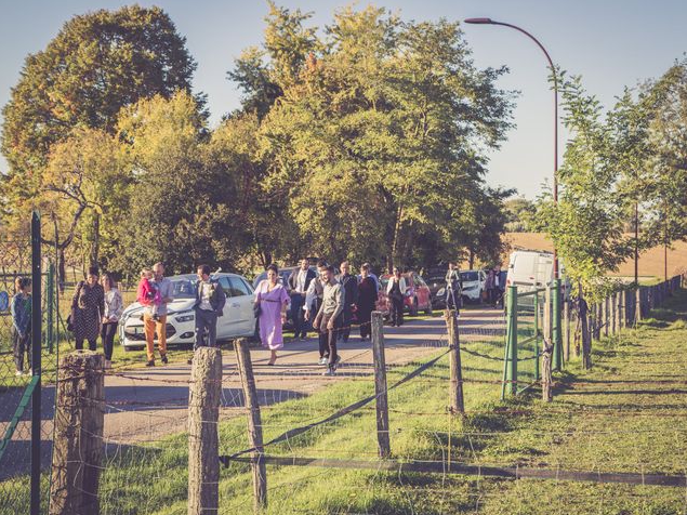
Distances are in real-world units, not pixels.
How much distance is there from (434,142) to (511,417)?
89.8 feet

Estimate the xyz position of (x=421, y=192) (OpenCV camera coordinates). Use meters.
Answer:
(3.66, -3.08, 38.62)

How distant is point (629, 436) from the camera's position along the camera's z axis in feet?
32.6

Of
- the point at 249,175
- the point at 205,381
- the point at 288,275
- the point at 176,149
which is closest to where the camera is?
the point at 205,381

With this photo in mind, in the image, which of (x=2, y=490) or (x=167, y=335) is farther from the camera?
(x=167, y=335)

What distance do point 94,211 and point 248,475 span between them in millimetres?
32967

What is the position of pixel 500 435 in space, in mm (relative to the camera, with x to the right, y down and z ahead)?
(1903, 2159, 9960)

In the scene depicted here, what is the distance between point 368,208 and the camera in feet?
127

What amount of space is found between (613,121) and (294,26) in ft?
107

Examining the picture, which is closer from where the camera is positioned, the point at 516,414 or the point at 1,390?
the point at 516,414

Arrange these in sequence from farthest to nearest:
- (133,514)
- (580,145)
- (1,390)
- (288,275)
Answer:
(288,275), (580,145), (1,390), (133,514)

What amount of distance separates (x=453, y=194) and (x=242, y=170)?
9.97 meters

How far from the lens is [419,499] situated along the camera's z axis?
723 cm

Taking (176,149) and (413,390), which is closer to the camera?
(413,390)

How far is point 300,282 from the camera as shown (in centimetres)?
2149

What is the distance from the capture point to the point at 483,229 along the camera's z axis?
56.9m

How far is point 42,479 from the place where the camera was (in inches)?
300

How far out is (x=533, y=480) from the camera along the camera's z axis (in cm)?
811

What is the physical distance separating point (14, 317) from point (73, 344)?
643cm

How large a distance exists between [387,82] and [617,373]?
79.6 feet

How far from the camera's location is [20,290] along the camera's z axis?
13.9 meters

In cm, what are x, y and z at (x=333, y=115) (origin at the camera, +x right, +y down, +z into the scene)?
(-47, -693, 4003)

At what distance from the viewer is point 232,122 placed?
141ft
